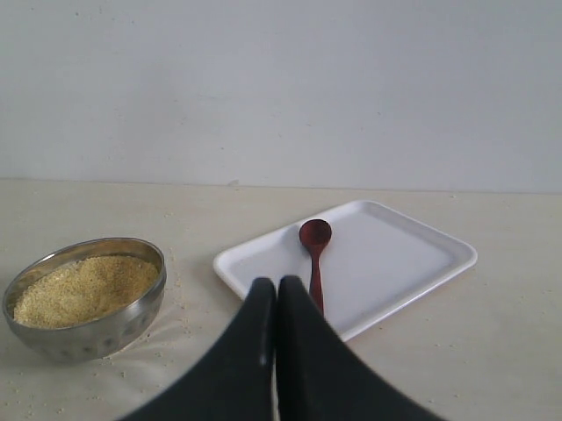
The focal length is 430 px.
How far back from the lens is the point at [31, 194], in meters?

0.747 m

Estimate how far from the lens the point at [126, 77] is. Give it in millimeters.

682 mm

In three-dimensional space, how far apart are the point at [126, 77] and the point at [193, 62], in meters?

0.118 m

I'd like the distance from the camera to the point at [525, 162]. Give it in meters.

0.618 m

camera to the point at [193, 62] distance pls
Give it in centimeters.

64.9 cm

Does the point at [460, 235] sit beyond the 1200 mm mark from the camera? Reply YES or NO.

NO

